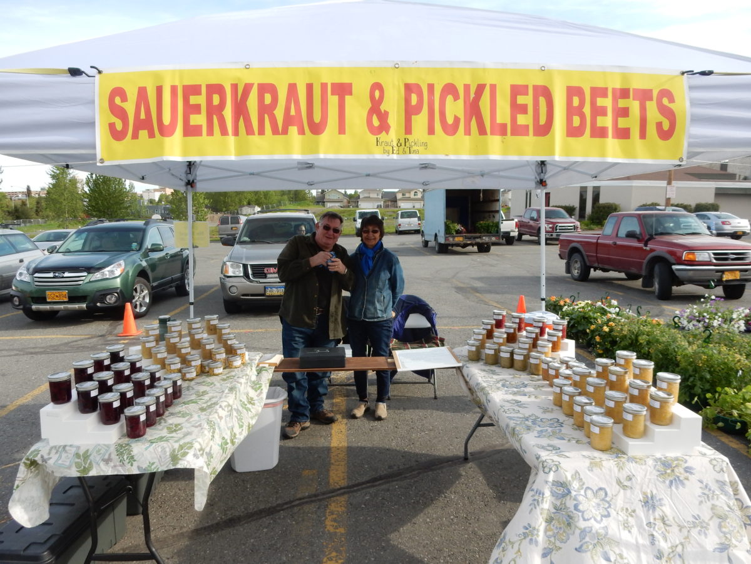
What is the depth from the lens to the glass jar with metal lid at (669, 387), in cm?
240.0
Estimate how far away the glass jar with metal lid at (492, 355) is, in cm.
352.0
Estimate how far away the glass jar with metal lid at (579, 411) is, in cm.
246.3
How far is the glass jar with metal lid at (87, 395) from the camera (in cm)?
241.4
